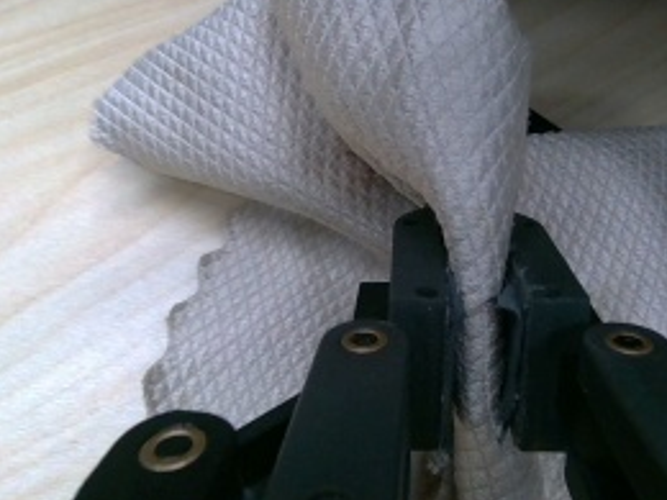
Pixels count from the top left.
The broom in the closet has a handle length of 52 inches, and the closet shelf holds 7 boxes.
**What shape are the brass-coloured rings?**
The brass-coloured rings are round.

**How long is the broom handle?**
The broom handle is 52 inches long.

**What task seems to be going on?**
Gripping or folding a cloth

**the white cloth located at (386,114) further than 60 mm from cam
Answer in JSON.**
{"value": true}

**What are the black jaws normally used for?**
They are normally used for gripping and holding objects.

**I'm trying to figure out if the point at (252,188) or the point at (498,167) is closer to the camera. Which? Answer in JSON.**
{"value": "point at (498,167)"}

